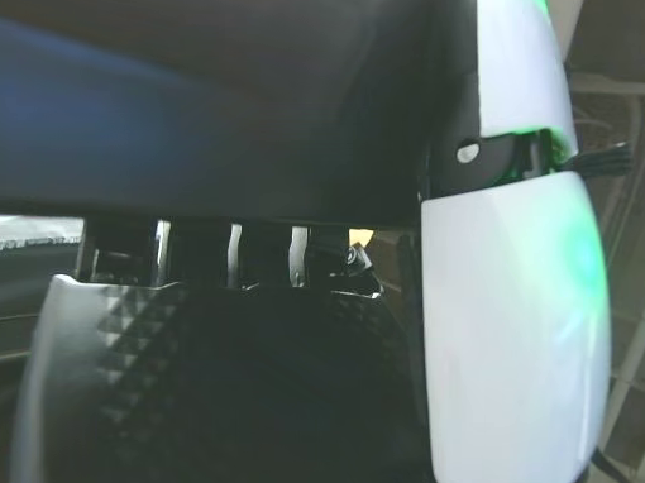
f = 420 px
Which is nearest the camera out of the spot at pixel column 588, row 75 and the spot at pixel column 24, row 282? the spot at pixel column 24, row 282
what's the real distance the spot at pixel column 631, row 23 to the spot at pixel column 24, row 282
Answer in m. Somewhere around 2.40 meters.
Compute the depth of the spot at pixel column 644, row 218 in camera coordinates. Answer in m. The spot at pixel column 644, row 218 sits about 1.94 meters away.
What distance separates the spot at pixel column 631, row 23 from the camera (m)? That's 1.80 meters.
